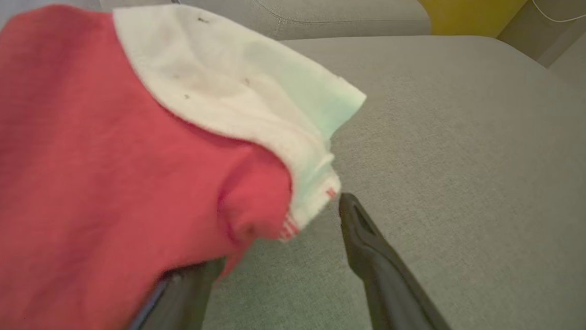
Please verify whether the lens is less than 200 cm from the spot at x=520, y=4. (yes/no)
yes
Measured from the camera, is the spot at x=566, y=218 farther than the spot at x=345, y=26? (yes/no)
no
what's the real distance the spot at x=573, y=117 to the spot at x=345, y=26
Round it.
48 cm
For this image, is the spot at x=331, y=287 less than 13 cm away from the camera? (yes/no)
no
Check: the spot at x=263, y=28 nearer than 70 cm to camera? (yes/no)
yes
